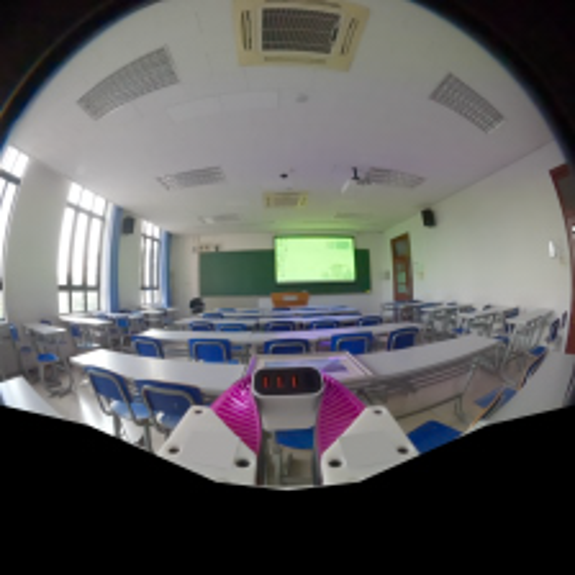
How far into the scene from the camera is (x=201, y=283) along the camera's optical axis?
6.670m

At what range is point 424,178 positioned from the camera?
2998 millimetres

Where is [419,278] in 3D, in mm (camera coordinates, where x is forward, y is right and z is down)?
(5214, 3482, -216)

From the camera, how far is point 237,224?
19.682ft

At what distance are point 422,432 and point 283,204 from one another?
15.267 feet

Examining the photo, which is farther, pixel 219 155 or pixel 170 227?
pixel 170 227

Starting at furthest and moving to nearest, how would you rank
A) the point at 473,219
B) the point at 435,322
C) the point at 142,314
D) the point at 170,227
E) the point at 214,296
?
the point at 214,296 → the point at 170,227 → the point at 435,322 → the point at 142,314 → the point at 473,219

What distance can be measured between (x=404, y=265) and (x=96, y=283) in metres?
7.792

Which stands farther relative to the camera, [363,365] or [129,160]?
[129,160]

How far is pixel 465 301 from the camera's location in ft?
11.365

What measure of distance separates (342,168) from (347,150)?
52.7 centimetres

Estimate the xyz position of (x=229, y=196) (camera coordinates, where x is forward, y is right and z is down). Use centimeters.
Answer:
(405.3, -113.6, -176.6)

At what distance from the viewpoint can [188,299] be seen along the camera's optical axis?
663.5 cm

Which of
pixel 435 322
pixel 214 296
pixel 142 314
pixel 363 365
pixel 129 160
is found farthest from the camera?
pixel 214 296

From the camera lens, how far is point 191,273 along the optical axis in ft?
21.879

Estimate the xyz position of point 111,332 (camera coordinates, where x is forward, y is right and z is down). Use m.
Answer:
(2.790, -2.921, 0.759)

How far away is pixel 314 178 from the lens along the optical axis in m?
3.441

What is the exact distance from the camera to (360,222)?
595.3cm

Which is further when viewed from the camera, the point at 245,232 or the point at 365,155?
the point at 245,232

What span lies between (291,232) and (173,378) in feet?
20.720

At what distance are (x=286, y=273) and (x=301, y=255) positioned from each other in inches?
28.51

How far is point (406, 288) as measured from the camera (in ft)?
19.178

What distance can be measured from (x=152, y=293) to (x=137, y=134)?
4940mm
